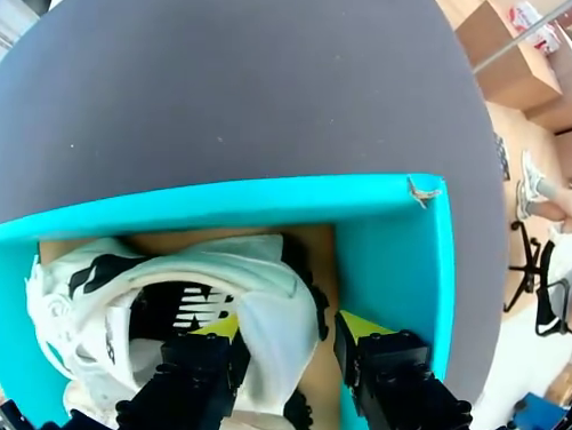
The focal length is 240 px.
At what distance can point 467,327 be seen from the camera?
0.666ft

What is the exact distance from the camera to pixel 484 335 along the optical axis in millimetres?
204

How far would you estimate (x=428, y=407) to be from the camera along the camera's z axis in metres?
0.042

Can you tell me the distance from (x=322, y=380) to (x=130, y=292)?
186 millimetres

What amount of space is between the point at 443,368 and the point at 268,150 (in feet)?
0.631

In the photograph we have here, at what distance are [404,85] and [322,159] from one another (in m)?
0.132

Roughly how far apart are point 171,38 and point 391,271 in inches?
12.26

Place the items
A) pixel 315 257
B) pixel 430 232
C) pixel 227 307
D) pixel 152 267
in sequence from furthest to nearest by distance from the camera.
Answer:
pixel 315 257 > pixel 227 307 > pixel 152 267 > pixel 430 232

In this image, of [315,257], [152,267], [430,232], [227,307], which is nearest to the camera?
[430,232]

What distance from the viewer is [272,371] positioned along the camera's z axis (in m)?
0.084

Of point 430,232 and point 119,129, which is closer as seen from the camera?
point 430,232

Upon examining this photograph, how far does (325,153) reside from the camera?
0.203 metres

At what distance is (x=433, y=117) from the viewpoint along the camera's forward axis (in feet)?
0.684

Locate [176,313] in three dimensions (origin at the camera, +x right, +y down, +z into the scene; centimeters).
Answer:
(-7.8, 6.9, 14.7)

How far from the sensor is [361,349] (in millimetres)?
72

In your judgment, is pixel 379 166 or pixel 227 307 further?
pixel 379 166

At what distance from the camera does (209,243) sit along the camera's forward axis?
0.589 feet

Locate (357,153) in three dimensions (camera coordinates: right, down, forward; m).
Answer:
(0.063, -0.055, 0.204)

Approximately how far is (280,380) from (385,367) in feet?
0.152

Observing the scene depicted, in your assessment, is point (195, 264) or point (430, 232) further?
point (195, 264)

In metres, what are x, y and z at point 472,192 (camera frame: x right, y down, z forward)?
(0.204, -0.026, 0.207)

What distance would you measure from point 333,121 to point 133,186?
0.197m

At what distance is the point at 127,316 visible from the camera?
9.0 centimetres
